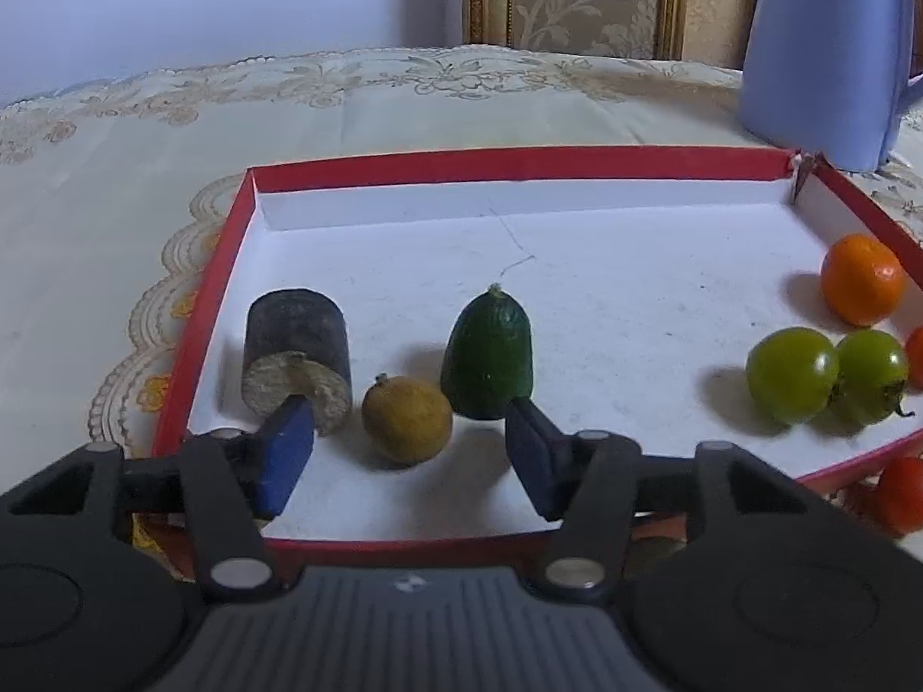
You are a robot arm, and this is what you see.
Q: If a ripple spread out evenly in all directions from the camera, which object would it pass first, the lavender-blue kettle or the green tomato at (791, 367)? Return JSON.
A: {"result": "the green tomato"}
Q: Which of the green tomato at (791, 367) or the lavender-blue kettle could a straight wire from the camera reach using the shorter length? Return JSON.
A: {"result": "the green tomato"}
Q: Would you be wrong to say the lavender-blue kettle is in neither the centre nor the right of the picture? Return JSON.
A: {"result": "yes"}
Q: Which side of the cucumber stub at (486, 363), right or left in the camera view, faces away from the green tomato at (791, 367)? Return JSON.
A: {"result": "left"}
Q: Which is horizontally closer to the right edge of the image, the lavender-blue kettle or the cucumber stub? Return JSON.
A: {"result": "the lavender-blue kettle"}
